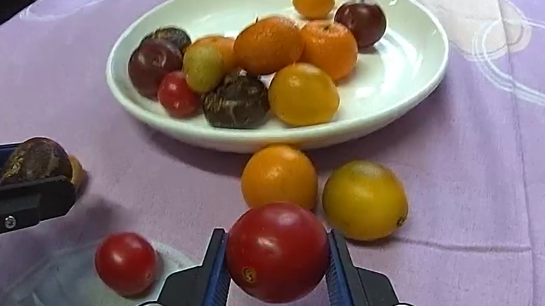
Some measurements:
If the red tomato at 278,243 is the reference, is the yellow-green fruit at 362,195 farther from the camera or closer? Farther.
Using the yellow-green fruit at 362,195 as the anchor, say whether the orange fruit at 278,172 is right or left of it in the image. Left.
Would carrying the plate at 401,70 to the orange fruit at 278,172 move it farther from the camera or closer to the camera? Closer.
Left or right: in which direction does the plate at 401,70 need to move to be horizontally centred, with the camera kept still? Left.
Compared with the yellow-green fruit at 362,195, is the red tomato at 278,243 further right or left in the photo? Left.
